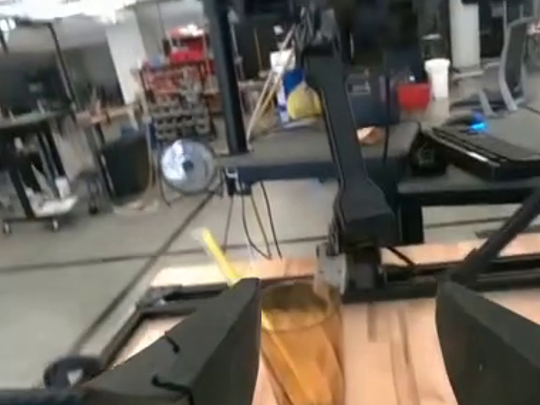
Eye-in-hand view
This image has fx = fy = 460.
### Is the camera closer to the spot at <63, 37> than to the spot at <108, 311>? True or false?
False.

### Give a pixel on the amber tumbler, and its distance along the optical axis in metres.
<303, 361>, 0.42 m

